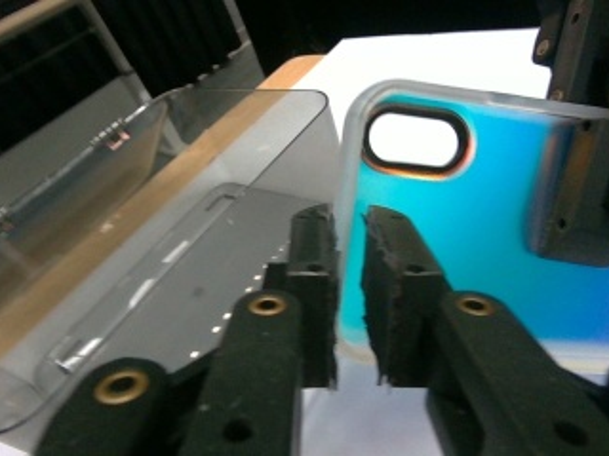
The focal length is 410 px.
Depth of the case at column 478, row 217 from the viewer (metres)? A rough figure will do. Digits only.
0.12
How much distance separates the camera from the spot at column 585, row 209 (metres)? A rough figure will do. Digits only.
0.11
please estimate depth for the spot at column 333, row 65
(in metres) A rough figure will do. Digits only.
0.52
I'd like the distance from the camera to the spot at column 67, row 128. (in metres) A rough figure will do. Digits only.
1.58
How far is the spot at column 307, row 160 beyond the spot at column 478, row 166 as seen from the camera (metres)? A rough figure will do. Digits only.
0.12
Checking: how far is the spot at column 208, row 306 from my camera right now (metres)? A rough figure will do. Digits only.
0.20
